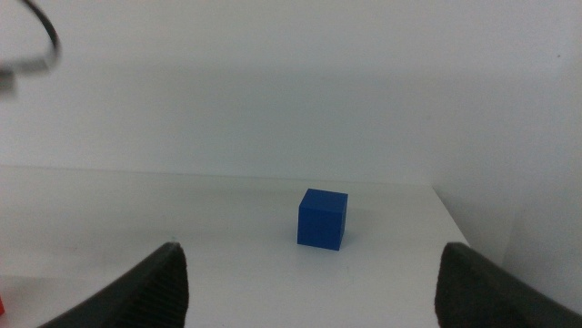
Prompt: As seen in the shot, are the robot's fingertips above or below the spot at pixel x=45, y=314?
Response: Above.

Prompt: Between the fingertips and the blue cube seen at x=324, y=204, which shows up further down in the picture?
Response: The fingertips.

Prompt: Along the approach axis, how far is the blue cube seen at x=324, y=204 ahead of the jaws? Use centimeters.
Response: 32.5 cm.

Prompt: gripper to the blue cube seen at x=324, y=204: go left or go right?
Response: Right!

